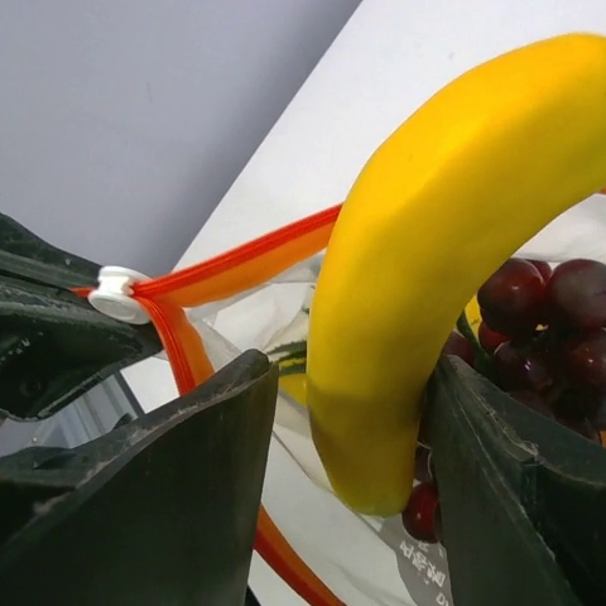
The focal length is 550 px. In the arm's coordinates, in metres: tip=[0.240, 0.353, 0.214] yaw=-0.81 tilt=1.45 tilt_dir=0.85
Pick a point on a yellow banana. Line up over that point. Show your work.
Yellow banana: pixel (561, 112)
Spot straight below the gripper: (569, 497)
Offset right in the picture ≈ 0.073 m
Offset up in the picture ≈ 0.009 m
Picture right, in the arm's axes = (cos(yaw), sin(yaw)) = (cos(-0.81), sin(-0.81)) = (0.689, -0.724)
Picture up, in the arm's axes = (-sin(yaw), cos(yaw)) = (0.724, 0.689)
Move = offset right × picture right + offset up × picture up = 0.073 × (0.689, -0.724) + 0.009 × (0.724, 0.689) = (0.057, -0.047) m
Target = tip + move = (0.240, 0.353) + (0.057, -0.047) = (0.297, 0.306) m
Distance to move = √(0.057² + (-0.047)²) = 0.074 m
Lined up before moving (within 0.02 m)? 0.074 ≥ 0.02, so no
